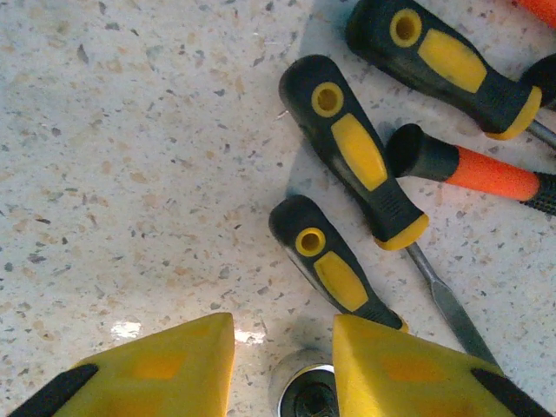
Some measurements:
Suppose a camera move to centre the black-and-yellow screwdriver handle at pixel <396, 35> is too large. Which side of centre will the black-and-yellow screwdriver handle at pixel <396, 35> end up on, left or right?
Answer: Left.
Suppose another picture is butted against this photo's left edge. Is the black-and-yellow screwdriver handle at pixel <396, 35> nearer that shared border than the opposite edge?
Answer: No.
